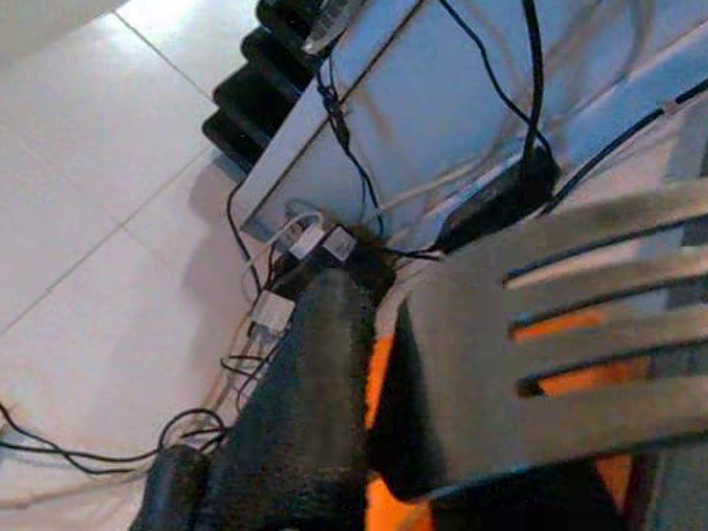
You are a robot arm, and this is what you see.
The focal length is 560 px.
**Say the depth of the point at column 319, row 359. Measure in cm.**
6.6 centimetres or so.

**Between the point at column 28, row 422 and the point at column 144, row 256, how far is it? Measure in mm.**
About 263 millimetres apart.

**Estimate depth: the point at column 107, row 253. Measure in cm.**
The camera is 78.5 centimetres from the point at column 107, row 253.

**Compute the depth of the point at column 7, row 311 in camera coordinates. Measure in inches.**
Approximately 27.9 inches.

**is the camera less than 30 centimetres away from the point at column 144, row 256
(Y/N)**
N.

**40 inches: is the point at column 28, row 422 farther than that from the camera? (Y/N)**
N.

